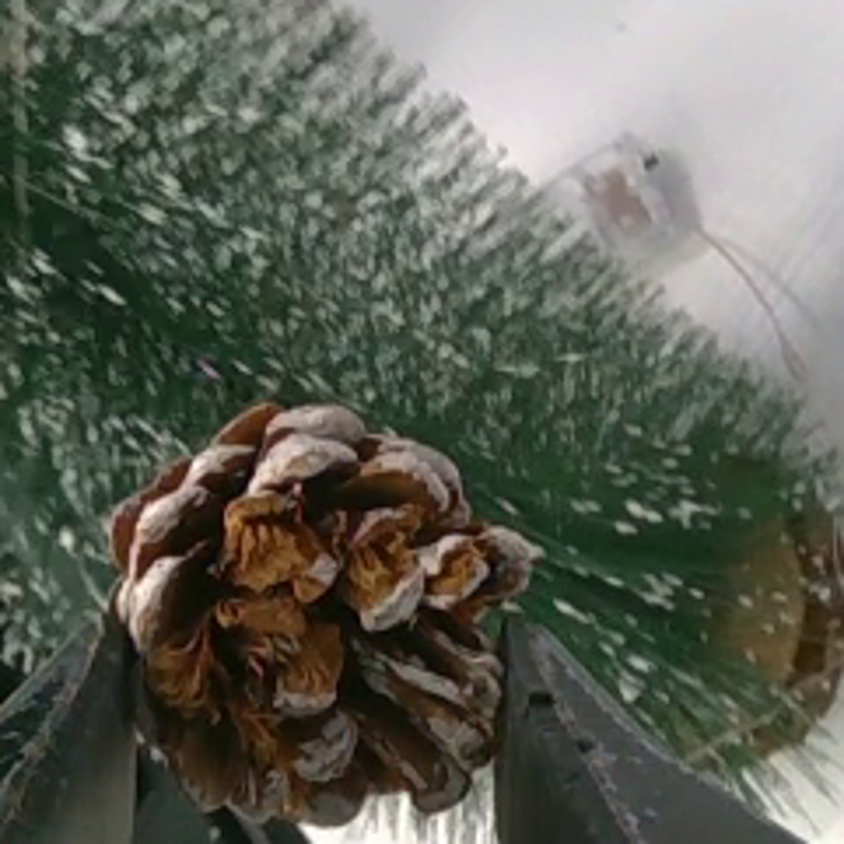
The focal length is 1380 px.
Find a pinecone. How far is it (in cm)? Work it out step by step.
Position in the image: (309, 576)
Edge pixels: (266, 816), (349, 415)
Span in pixels = sqrt((349 - 266)^2 + (816 - 415)^2) = 409 px
Actual span ≈ 4.2 cm
Distance = focal length * actual span / span in pixels = 1380 * 4.2 / 409 = 14.2 cm
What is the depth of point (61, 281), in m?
0.178
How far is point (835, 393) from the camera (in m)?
0.364
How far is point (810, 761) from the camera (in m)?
0.356
